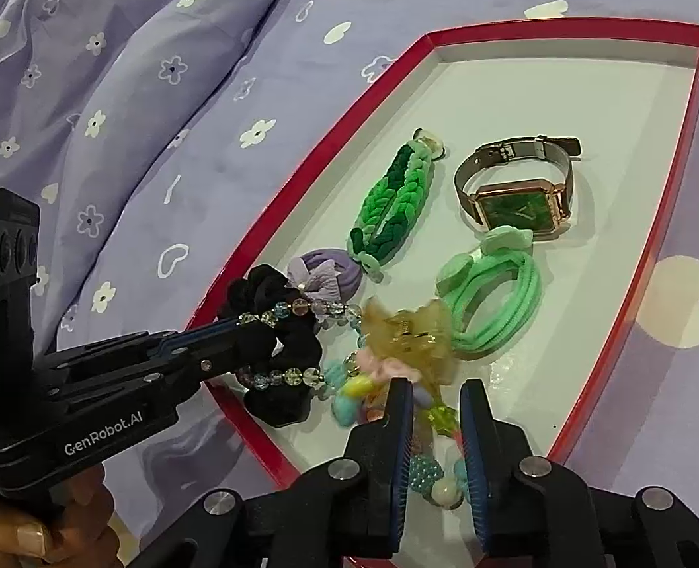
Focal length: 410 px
What's the extra depth of point x=276, y=91 beyond point x=137, y=326 in centimetres?
8.9
What's the extra depth of point x=180, y=325 beyond point x=438, y=413 in centimetres?
14.8
What's the extra depth of point x=531, y=8 beyond point x=578, y=443 in centimetres?
14.7
Give the depth of point x=297, y=298 relative to the camera. Give it in centimetres.
20.1
